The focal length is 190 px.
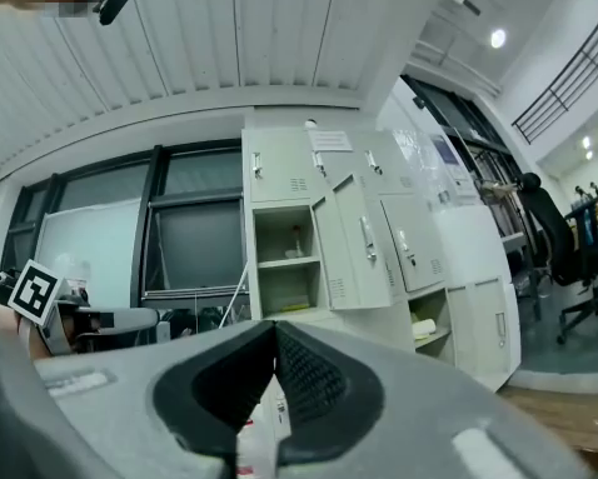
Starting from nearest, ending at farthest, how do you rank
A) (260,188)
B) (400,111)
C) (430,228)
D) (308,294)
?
(260,188) < (430,228) < (308,294) < (400,111)

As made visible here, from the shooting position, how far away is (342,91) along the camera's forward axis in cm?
169.0

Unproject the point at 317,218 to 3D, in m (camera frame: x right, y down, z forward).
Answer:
(0.076, -0.087, 0.780)

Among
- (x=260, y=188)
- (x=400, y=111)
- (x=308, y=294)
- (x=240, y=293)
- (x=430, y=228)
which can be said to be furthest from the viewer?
(x=400, y=111)

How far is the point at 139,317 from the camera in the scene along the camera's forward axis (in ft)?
0.619

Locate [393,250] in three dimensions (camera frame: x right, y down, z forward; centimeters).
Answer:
(41.1, 5.2, 79.5)

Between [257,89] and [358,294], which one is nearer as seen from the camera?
[358,294]

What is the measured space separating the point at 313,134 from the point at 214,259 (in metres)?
1.231

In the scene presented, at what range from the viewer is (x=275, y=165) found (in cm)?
83.0

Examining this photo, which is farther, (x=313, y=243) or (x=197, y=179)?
(x=197, y=179)

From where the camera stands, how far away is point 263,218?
2.821 ft

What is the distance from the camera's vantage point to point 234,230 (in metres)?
1.588

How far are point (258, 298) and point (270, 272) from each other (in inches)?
17.32

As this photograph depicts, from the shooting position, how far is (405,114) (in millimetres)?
1949

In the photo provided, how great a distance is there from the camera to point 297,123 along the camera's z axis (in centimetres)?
157.3

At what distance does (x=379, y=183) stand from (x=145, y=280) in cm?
175.5

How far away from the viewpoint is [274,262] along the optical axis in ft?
2.416

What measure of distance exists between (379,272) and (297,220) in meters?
0.561

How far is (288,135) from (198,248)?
1.194 m

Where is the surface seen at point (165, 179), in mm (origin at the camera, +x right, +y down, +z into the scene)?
(-1405, -627, 1652)

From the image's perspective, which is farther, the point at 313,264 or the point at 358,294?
the point at 313,264

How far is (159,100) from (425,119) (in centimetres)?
317.5

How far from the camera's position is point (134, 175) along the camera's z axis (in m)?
1.563
